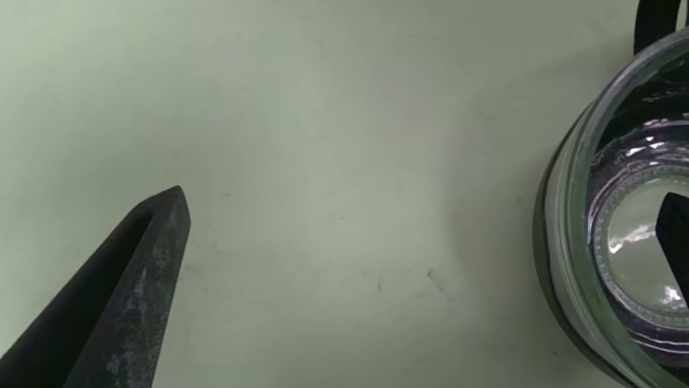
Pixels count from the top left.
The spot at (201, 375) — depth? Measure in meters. approx. 0.162 meters
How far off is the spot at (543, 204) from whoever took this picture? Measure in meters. approx. 0.157 meters
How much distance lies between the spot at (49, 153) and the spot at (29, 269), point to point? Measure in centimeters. approx. 3.3 centimeters
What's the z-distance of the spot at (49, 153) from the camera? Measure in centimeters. approx. 17.9 centimeters
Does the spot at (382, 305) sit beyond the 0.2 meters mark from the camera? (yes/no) no
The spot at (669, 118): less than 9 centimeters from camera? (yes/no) no
